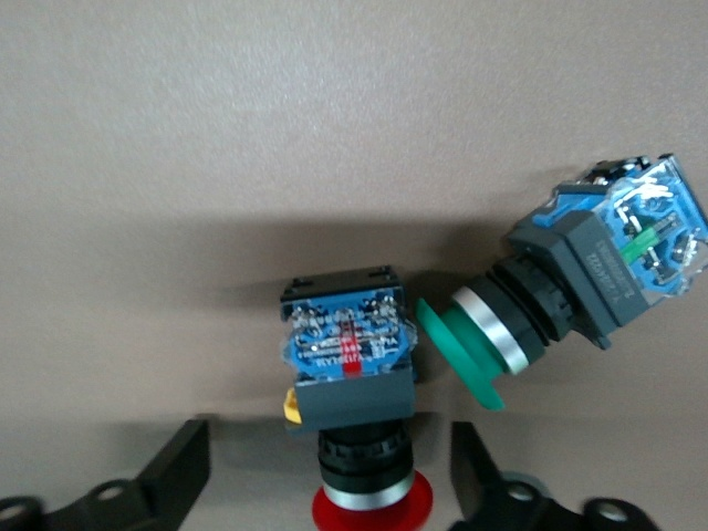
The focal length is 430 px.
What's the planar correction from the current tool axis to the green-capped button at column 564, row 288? right by 6.6 cm and up by 6.2 cm
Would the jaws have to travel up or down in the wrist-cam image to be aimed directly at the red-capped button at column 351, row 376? up
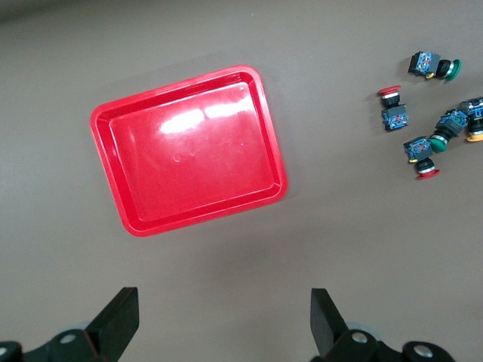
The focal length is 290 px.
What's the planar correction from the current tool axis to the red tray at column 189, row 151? left by 9.7 cm and up by 9.1 cm
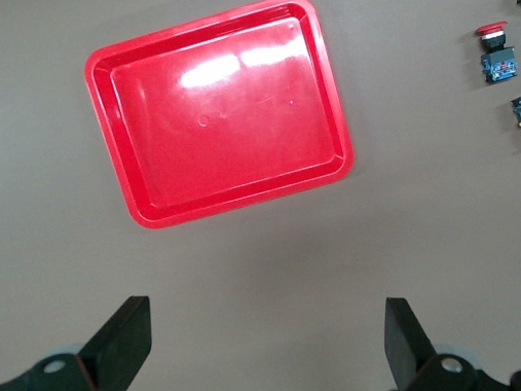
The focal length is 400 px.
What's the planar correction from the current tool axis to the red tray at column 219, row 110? left by 9.8 cm and up by 9.1 cm
